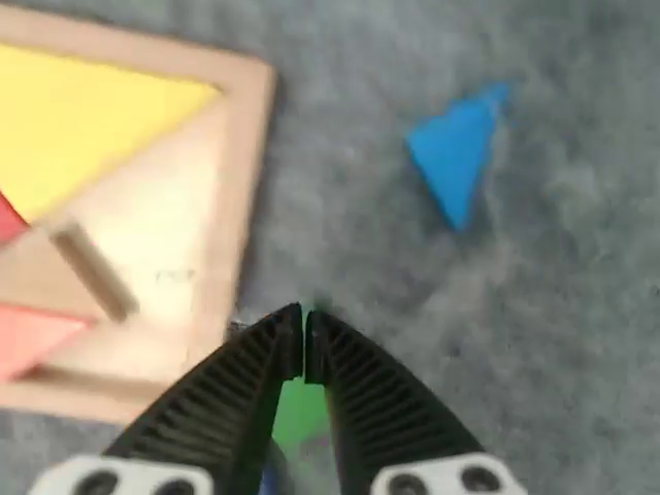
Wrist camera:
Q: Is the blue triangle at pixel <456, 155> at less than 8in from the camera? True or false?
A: true
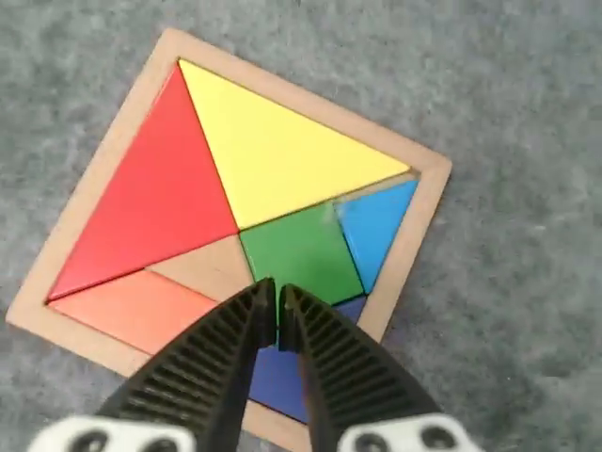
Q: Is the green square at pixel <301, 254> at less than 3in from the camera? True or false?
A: false
